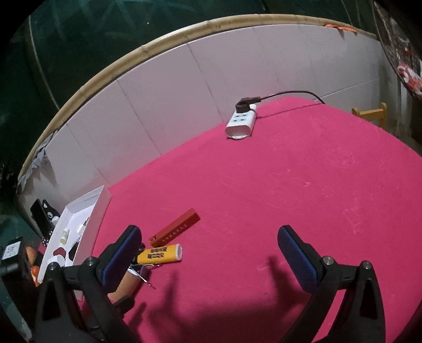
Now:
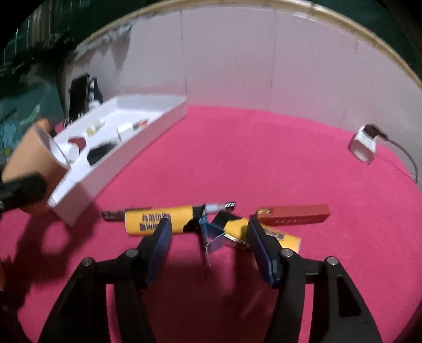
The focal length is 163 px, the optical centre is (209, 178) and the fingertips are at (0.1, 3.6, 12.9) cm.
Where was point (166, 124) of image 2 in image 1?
[102, 210]
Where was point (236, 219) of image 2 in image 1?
[141, 252]
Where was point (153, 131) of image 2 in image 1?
[95, 220]
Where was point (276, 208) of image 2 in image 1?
[159, 233]
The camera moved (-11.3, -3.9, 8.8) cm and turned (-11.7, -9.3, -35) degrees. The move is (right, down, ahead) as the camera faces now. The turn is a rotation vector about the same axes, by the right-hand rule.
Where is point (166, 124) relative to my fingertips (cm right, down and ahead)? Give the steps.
In image 1: (102, 210)
Lens distortion: too large to triangulate
Depth by eye ≈ 26.7 cm
Right of the camera ≈ -7.5 cm
Down from the camera ≈ -9.3 cm
From the fingertips = (right, down, depth) − fingertips = (-7.5, -9.3, 26.7) − (0.1, 3.6, 12.9) = (-7.6, -12.9, 13.8) cm
Is that point where the fingertips would close? no
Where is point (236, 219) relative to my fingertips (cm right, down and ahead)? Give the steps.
In image 1: (141, 252)
Lens distortion: too large to triangulate
Depth by eye ≈ 13.7 cm
Right of the camera ≈ 2.4 cm
Down from the camera ≈ 3.6 cm
From the fingertips = (right, down, depth) − fingertips = (2.4, 3.6, 13.7) − (0.1, 3.6, 12.9) = (2.3, 0.0, 0.8) cm
Is that point where the fingertips would close? maybe
